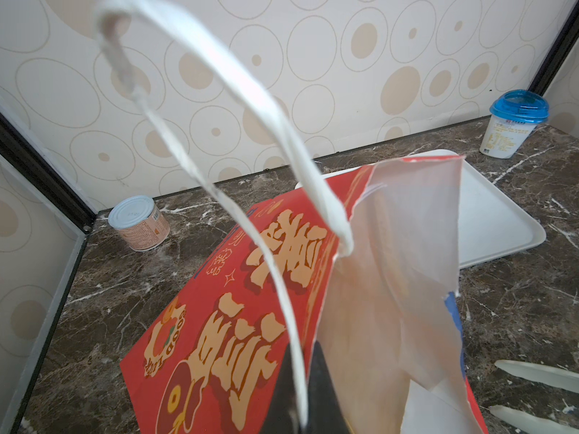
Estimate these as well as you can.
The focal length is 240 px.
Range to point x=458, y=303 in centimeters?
33.3cm.
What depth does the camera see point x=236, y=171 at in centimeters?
59.9cm.
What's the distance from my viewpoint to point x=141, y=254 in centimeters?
45.8cm.
